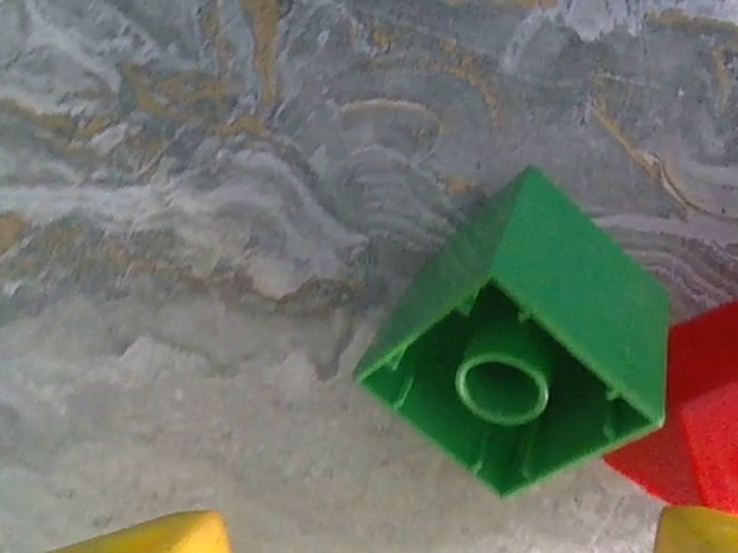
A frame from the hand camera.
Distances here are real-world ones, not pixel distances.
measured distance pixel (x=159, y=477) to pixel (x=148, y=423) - 0.9cm
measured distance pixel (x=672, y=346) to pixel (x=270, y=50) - 7.8cm
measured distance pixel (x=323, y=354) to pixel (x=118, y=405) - 3.2cm
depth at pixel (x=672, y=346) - 10.7cm
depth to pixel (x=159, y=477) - 11.0cm
